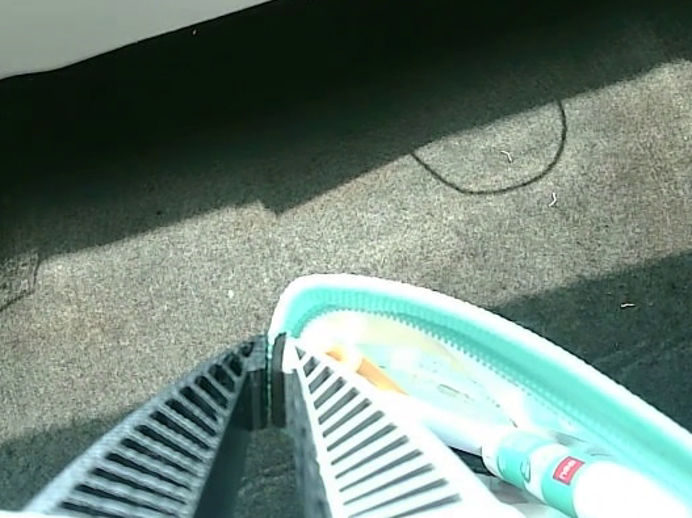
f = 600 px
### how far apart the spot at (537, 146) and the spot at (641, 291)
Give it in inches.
~2.8 inches

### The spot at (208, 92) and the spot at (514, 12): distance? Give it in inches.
~4.9 inches

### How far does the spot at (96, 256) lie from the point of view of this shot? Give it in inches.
~9.3 inches

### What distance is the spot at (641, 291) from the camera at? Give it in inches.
~9.6 inches

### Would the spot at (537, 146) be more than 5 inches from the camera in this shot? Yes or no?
Yes

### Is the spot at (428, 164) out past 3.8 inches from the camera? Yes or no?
Yes

